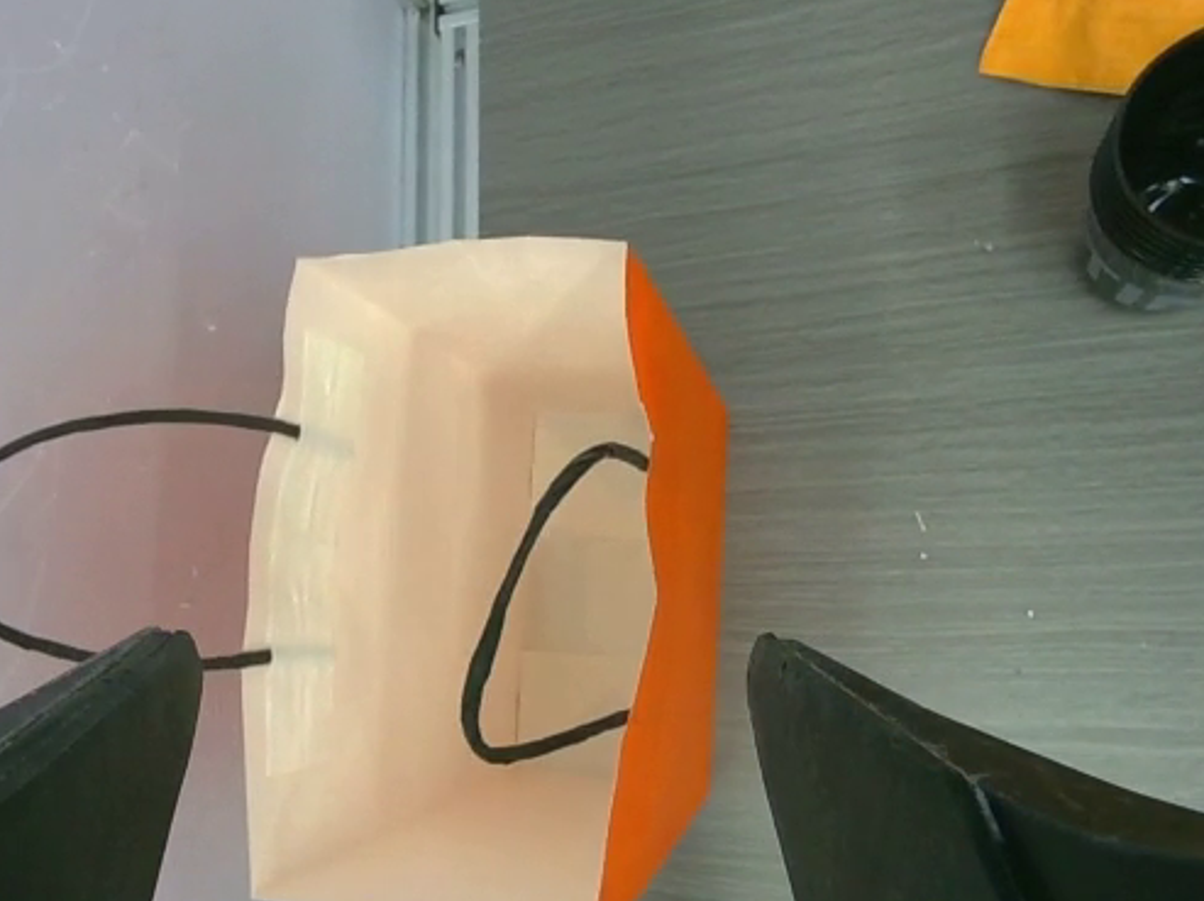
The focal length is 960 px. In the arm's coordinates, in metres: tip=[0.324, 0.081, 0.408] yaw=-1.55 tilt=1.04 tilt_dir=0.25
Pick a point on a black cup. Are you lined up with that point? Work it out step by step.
Black cup: at (1183, 167)
Going straight down, the gripper lands at: (653, 645)
Offset right in the image ≈ 0.201 m
Offset up in the image ≈ 0.209 m
Image right, in the arm's axes = (cos(yaw), sin(yaw)) = (cos(-1.55), sin(-1.55)) = (0.021, -1.000)
Image up, in the arm's axes = (-sin(yaw), cos(yaw)) = (1.000, 0.021)
Move = offset right × image right + offset up × image up = 0.201 × (0.021, -1.000) + 0.209 × (1.000, 0.021) = (0.213, -0.197) m
Goal = tip + move = (0.324, 0.081) + (0.213, -0.197) = (0.537, -0.116) m
Length of the move = √(0.213² + (-0.197)²) = 0.290 m
Lined up (within 0.02 m)? 0.290 ≥ 0.02, so no
